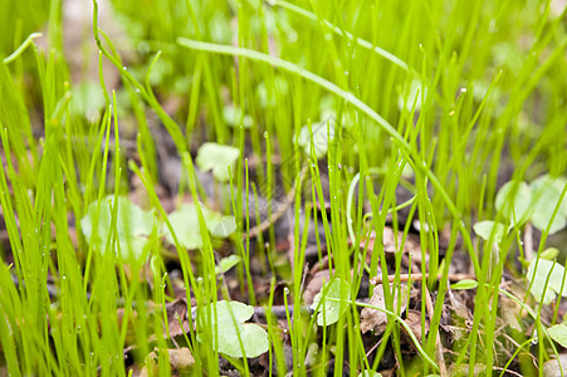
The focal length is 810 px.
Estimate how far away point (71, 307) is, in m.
0.182
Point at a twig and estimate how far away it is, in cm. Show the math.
Pixel: (419, 278)
Endpoints: (370, 279), (475, 277)
Span in pixels = sqrt((475 - 370)^2 + (279 - 277)^2) = 105 px
True span ≈ 2.5 cm
Depth = focal length * true span / span in pixels = 810 * 2.5 / 105 = 19.3 cm
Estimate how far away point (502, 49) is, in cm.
27.6
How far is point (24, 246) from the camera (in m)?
0.180
